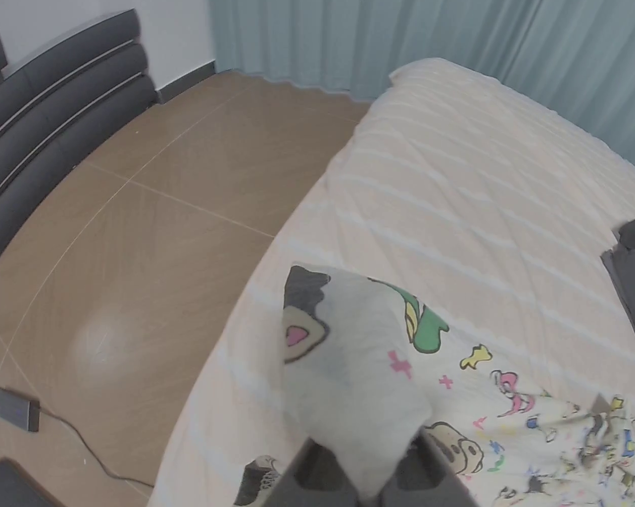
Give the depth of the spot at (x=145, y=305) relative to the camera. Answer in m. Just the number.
0.702
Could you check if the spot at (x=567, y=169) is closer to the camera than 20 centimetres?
no
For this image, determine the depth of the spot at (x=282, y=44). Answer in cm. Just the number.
126.2
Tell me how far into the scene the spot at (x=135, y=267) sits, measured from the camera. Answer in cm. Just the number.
76.5
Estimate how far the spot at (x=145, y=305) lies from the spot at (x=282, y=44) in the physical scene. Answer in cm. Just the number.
146.1
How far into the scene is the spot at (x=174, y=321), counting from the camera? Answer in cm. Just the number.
68.4
